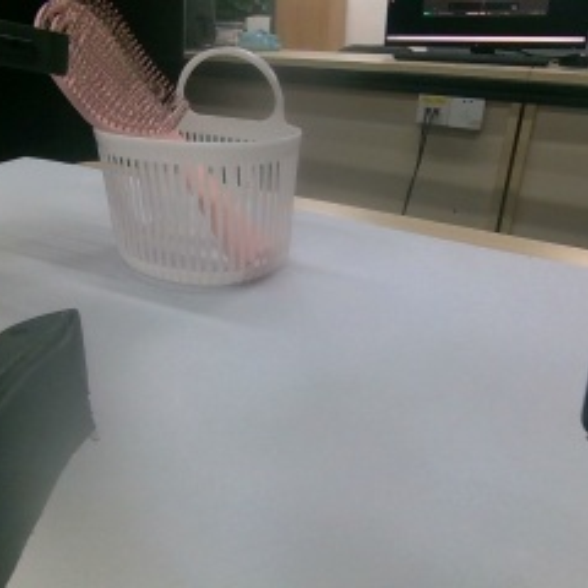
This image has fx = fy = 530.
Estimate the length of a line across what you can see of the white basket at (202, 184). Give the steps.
Real size ≈ 12.8 cm
Edges: (105, 188), (298, 152)
Apparent size = √((298 − 105)² + (188 − 152)²) = 196 px
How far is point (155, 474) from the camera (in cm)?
20.7
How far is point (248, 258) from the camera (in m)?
0.346
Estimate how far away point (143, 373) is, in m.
0.266
